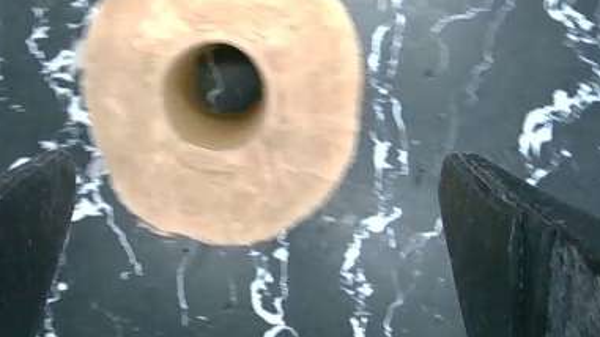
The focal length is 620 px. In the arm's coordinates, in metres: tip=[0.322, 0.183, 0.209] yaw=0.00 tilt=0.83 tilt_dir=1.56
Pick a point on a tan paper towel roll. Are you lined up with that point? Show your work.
Tan paper towel roll: pixel (203, 175)
Where the gripper would land if lowered straight down: (259, 126)
Offset right in the picture ≈ -0.021 m
Offset up in the picture ≈ -0.018 m
Picture right, in the arm's axes = (cos(yaw), sin(yaw)) = (cos(0.00), sin(0.00)) = (1.000, 0.000)
Picture up, in the arm's axes = (-sin(yaw), cos(yaw)) = (0.000, 1.000)
Move = offset right × picture right + offset up × picture up = -0.021 × (1.000, 0.000) + (-0.018) × (0.000, 1.000) = (-0.021, -0.018) m
Goal = tip + move = (0.322, 0.183) + (-0.021, -0.018) = (0.301, 0.165) m
Distance to move = √((-0.021)² + (-0.018)²) = 0.028 m
Lined up (within 0.02 m)? 0.028 ≥ 0.02, so no
